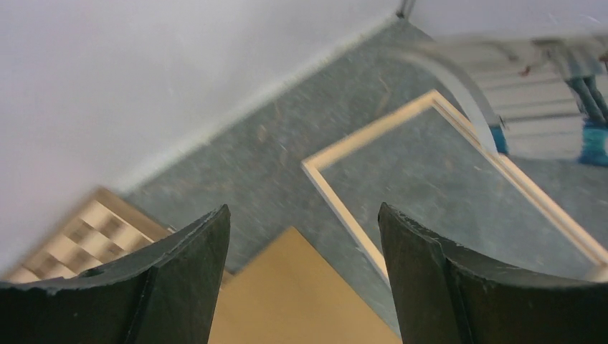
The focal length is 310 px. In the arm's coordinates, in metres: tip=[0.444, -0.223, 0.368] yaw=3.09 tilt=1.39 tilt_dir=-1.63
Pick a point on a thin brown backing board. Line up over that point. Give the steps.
Thin brown backing board: at (287, 302)
Spot straight below the gripper: (296, 301)
Offset right in the image ≈ -0.012 m
Offset up in the image ≈ -0.002 m
Image right, in the arm's axes = (cos(yaw), sin(yaw)) = (cos(3.09), sin(3.09)) = (-0.999, 0.052)
Image up, in the arm's axes = (-sin(yaw), cos(yaw)) = (-0.052, -0.999)
Move = offset right · image right + offset up · image up = -0.012 · (-0.999, 0.052) + (-0.002) · (-0.052, -0.999) = (0.012, 0.001) m
Target = tip + move = (0.444, -0.223) + (0.012, 0.001) = (0.456, -0.222) m
Length of the move = √(0.012² + 0.001²) = 0.012 m
Lined up already (within 0.02 m)? 0.012 < 0.02, so yes
